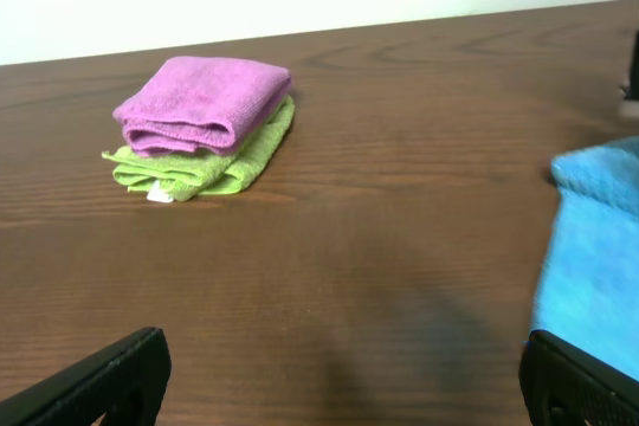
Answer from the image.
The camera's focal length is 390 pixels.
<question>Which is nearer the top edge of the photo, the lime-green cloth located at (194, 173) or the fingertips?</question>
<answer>the lime-green cloth located at (194, 173)</answer>
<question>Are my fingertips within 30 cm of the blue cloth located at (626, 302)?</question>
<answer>yes</answer>
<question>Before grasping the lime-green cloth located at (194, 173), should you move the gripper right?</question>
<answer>no</answer>
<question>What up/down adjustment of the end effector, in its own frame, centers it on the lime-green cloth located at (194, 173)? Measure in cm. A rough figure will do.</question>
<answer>3 down</answer>
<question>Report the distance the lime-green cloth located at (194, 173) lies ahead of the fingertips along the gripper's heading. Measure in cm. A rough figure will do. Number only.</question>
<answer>22</answer>
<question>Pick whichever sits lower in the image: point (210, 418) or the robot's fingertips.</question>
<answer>point (210, 418)</answer>
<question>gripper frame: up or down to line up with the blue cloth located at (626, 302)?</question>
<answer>down</answer>
